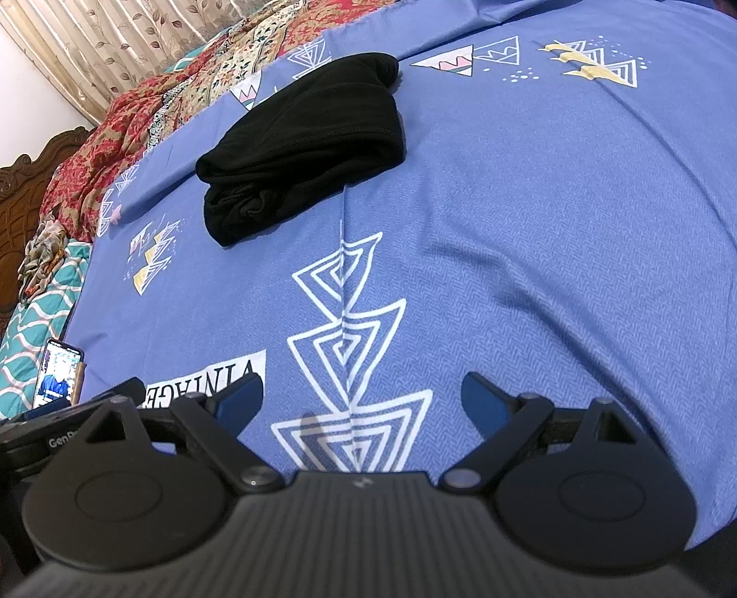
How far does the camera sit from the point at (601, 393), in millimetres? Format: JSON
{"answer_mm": 120}
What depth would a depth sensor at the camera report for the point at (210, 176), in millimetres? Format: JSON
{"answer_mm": 279}
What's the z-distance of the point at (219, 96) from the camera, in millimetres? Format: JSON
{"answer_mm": 508}
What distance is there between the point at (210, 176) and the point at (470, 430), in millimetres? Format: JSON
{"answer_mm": 289}
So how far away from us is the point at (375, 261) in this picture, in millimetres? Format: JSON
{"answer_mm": 217}
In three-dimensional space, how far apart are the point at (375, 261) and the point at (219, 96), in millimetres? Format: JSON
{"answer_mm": 521}
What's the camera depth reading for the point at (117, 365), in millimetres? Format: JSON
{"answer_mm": 315}
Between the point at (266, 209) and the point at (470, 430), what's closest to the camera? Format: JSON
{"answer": "point at (470, 430)"}
